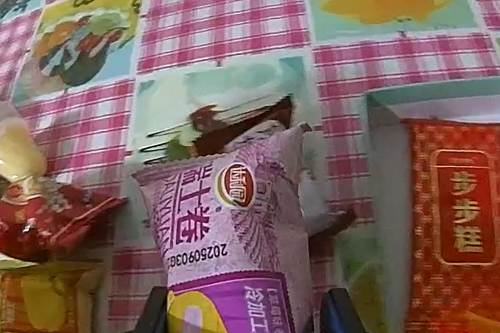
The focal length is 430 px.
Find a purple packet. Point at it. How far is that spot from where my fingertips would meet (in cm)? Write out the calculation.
Where the fingertips would meet: at (247, 303), depth ≈ 12.9 cm
Purple packet: at (226, 220), depth ≈ 11.3 cm
Ahead = object depth - fingertip depth = 11.3 - 12.9 = -1.6 cm
Right of the fingertips ≈ -0.6 cm
Down from the fingertips ≈ -2.7 cm
Straight-line distance = √(ahead² + right² + down²) = √((-1.6)² + (-0.6)² + (-2.7)²) = 3.2 cm
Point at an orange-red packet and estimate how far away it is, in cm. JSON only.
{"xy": [464, 204], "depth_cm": 19.1}
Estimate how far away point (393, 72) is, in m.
0.251
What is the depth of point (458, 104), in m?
0.209
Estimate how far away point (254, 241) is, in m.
0.110
